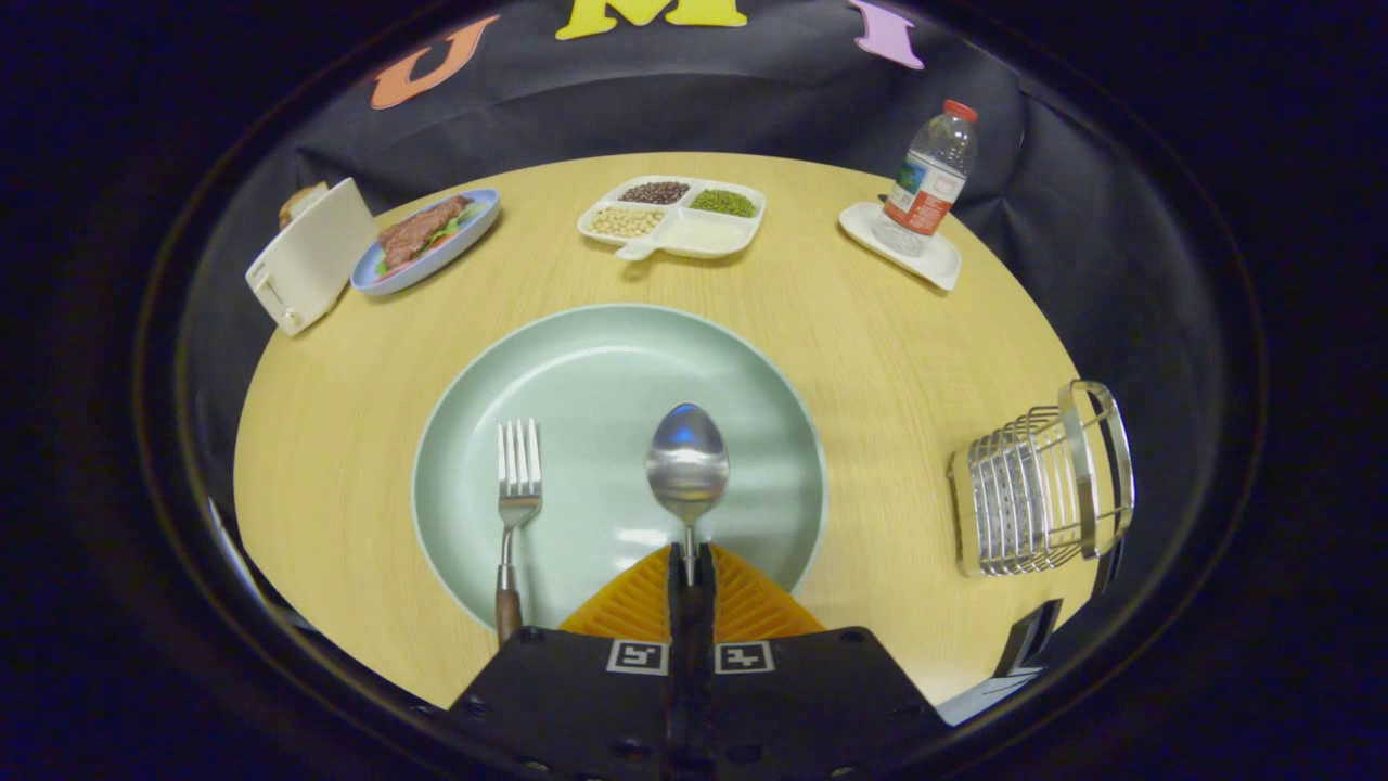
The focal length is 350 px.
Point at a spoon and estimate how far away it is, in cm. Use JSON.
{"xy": [688, 464], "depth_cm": 15.4}
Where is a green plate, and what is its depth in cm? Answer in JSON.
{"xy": [759, 380], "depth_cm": 17.6}
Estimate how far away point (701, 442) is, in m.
0.160
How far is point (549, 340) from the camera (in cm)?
18.1
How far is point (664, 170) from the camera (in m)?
0.375
